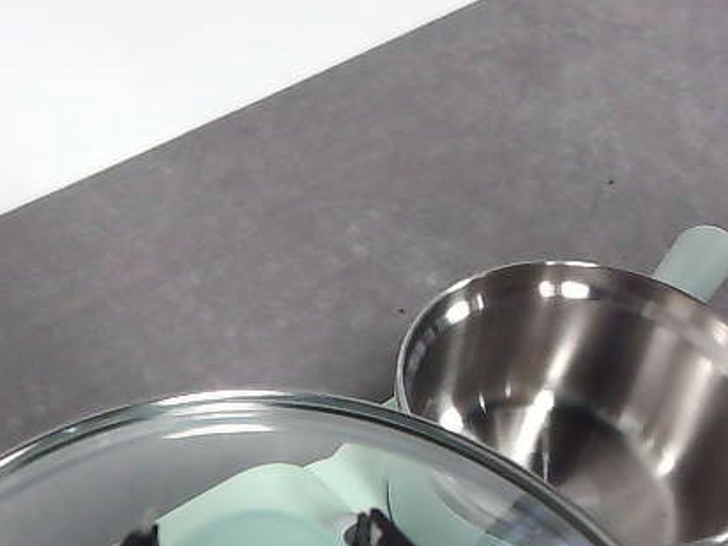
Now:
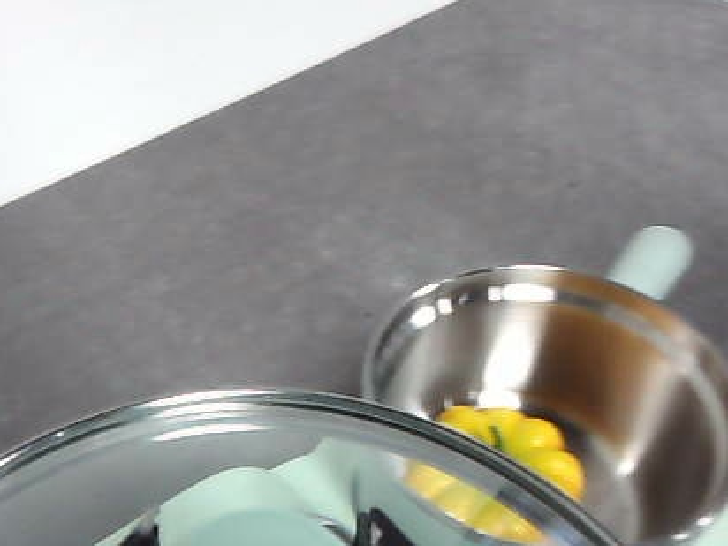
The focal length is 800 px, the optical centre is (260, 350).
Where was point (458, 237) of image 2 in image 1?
[492, 234]
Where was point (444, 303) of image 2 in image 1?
[479, 298]
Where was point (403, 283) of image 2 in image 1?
[438, 279]
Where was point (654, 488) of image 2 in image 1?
[694, 490]
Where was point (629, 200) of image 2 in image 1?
[668, 197]
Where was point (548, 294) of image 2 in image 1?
[586, 291]
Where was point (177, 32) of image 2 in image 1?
[212, 27]
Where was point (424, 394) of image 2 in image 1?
[459, 391]
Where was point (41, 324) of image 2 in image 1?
[76, 316]
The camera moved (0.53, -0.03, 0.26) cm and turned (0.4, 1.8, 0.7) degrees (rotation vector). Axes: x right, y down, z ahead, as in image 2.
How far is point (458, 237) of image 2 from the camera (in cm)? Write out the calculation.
In image 1: (492, 234)
Lens distortion: small
Without the rotation = (492, 234) rotated by (-0.4, -1.8, -0.7) degrees = (463, 238)
Shift in x = 463 − 458 = 5 px, too small to triangulate
Depth ≈ 62.3 cm
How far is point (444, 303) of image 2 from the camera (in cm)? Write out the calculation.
In image 1: (479, 298)
Lens distortion: small
Without the rotation = (479, 298) rotated by (-0.4, -1.8, -0.7) degrees = (452, 302)
Shift in x = 452 − 444 = 8 px, too small to triangulate
Depth ≈ 38.0 cm
